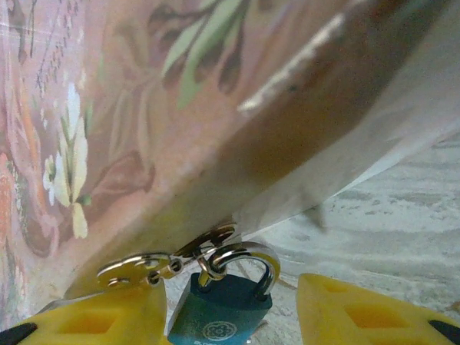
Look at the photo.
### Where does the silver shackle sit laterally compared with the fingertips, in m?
Left by 0.005 m.

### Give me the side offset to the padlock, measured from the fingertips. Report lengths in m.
Left by 0.004 m.

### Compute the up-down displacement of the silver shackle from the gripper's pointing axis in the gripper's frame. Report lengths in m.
Up by 0.015 m.

